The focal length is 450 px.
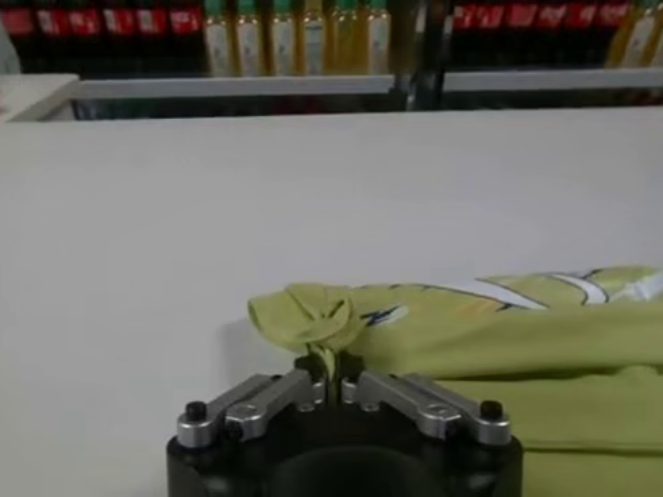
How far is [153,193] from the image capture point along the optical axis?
1.304 ft

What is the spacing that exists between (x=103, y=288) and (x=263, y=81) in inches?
32.96

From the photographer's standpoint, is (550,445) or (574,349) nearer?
(550,445)

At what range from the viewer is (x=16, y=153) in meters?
0.467

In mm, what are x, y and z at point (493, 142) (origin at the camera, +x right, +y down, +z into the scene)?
(182, -119, 517)

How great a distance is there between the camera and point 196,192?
15.84 inches

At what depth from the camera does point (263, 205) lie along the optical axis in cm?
38.5

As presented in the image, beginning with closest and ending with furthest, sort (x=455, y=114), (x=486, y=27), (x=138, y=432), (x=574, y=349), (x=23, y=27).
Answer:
(x=138, y=432), (x=574, y=349), (x=455, y=114), (x=23, y=27), (x=486, y=27)

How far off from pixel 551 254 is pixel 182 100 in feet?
3.577

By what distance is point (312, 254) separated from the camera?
12.92 inches

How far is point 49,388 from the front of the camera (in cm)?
22.1

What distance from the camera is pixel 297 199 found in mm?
398

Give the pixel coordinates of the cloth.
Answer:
(328,316)

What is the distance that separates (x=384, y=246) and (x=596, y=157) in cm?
30.0

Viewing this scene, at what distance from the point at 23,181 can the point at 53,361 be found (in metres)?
0.261

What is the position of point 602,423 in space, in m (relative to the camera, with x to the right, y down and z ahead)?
(0.139, 0.090, 0.236)

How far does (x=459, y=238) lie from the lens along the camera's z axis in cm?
35.4

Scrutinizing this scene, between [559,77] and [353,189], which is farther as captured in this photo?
[559,77]
